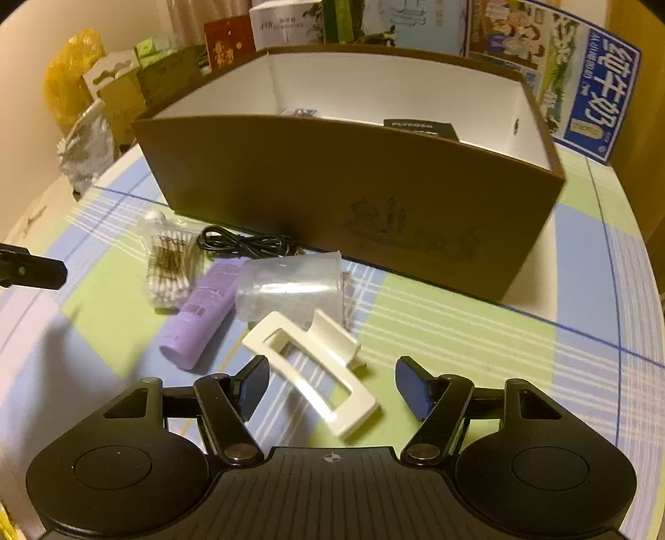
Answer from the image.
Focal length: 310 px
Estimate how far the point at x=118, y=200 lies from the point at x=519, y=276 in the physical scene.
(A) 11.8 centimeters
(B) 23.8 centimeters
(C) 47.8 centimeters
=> (C)
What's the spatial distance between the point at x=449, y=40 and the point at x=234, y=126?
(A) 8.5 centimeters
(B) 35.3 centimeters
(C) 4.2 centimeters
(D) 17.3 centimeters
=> (B)
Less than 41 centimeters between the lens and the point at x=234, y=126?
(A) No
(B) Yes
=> (B)
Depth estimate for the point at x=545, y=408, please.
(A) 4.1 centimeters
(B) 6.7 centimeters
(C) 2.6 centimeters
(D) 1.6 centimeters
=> (B)
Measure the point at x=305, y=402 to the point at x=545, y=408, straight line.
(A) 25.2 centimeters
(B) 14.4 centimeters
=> (B)
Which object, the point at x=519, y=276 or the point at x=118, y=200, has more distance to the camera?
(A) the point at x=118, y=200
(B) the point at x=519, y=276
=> (A)
